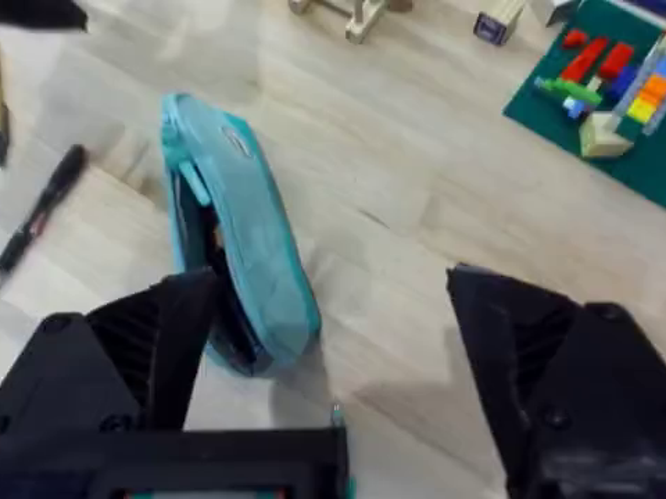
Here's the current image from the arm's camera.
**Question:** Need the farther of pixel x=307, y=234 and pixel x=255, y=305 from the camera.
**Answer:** pixel x=307, y=234

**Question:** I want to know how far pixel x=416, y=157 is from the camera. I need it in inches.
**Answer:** 17.7

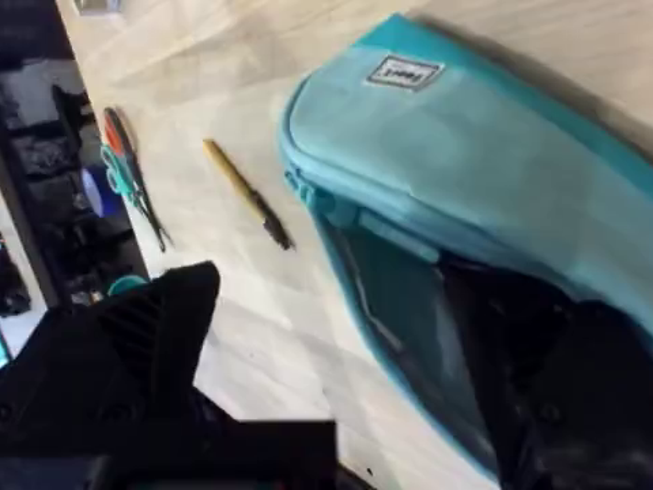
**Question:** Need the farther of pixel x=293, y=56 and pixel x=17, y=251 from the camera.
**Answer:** pixel x=17, y=251

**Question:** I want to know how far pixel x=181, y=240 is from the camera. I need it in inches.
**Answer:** 25.8

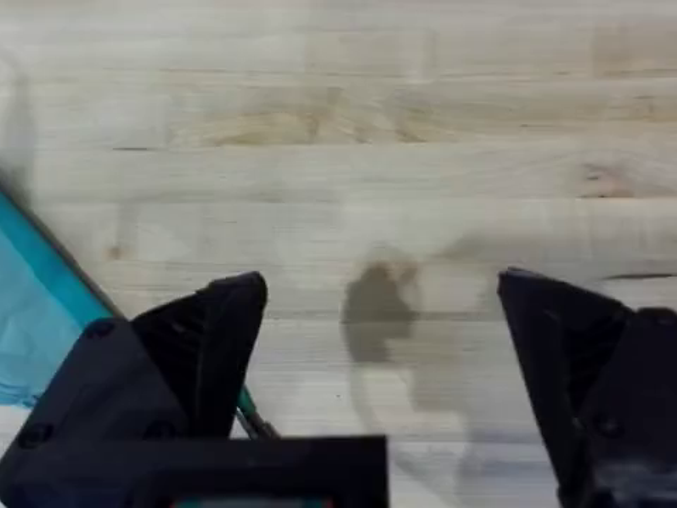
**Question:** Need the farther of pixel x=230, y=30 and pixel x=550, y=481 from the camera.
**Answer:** pixel x=230, y=30

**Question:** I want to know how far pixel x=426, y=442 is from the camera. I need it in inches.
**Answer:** 14.8

